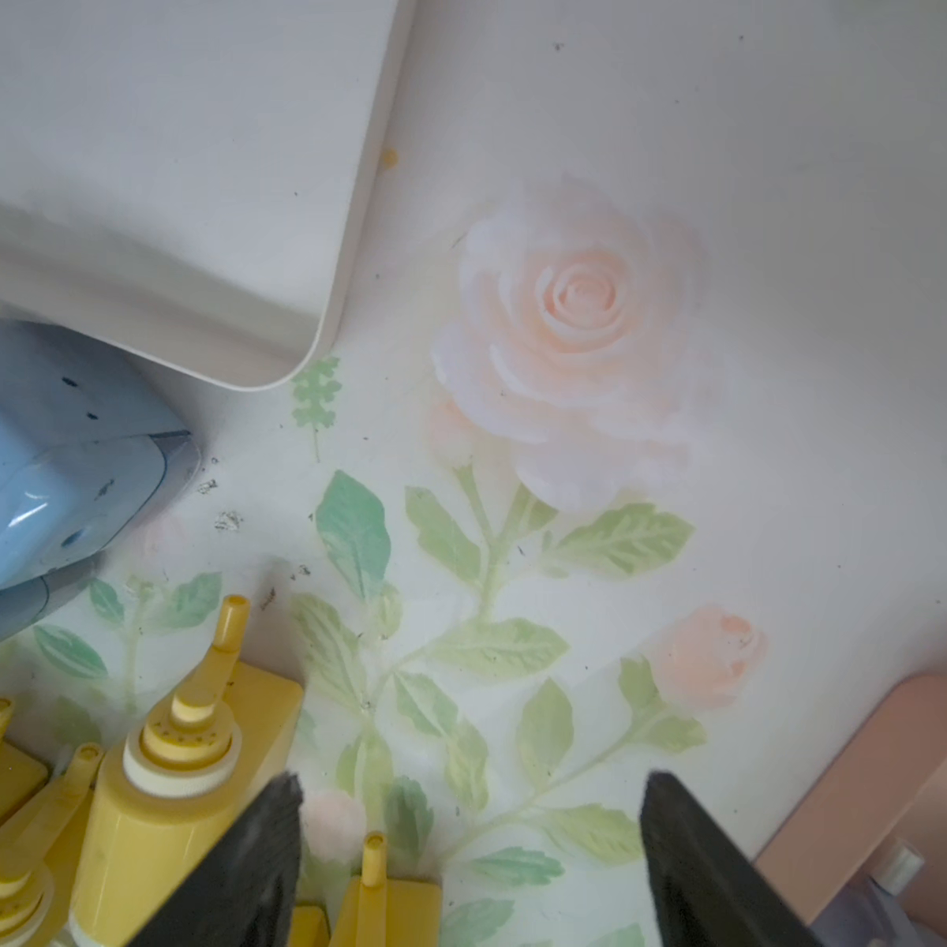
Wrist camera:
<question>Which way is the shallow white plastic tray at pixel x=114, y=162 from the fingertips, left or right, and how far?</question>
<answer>13.7 cm to the left</answer>
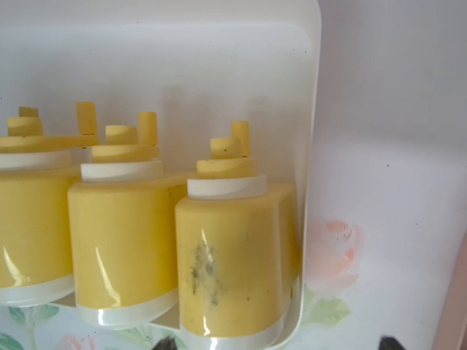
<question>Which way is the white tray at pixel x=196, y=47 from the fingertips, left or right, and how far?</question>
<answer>5.5 cm to the left</answer>
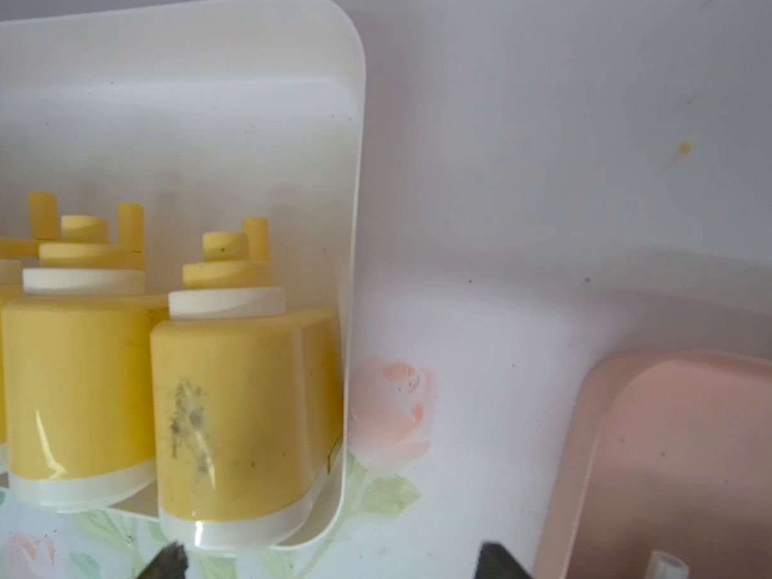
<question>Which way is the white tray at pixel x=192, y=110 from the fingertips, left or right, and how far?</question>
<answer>6.6 cm to the left</answer>
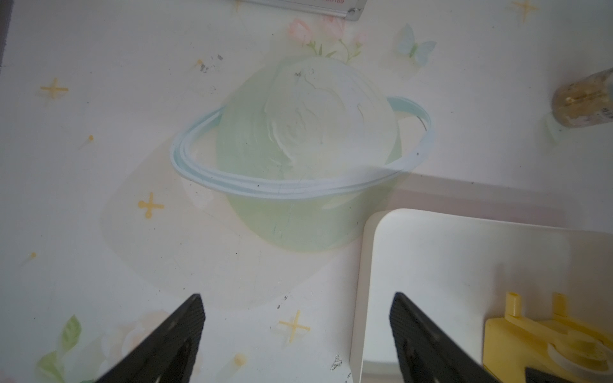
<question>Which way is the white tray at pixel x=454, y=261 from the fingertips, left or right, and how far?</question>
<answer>17.1 cm to the right</answer>
